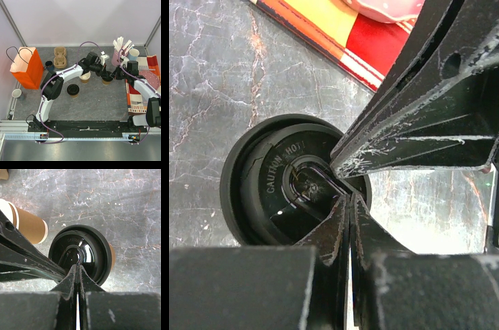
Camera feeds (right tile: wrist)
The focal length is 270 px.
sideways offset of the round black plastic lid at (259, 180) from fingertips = Left: 0.045 metres.
